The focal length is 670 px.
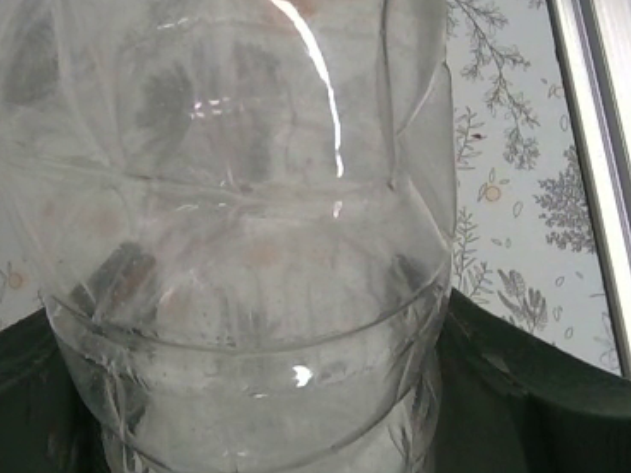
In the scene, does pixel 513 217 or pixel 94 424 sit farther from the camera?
pixel 513 217

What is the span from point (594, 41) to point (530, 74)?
0.037m

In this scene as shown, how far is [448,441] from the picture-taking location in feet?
0.328

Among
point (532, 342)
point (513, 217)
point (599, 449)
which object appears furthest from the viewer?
point (513, 217)

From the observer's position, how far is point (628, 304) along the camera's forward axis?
0.335 m

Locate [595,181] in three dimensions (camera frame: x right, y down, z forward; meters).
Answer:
(0.140, -0.028, 0.343)

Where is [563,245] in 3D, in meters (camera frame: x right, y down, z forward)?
(0.122, 0.004, 0.341)

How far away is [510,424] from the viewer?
0.072 metres

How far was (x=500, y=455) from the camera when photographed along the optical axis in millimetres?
76

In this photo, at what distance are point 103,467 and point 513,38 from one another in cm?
31.9

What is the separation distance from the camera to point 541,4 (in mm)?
356

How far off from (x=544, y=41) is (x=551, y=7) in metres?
0.020

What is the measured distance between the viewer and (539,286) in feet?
1.115

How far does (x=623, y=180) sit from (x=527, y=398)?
0.302m

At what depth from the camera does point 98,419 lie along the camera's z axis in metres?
0.101

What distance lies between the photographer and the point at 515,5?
1.173 ft

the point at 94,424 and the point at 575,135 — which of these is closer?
the point at 94,424
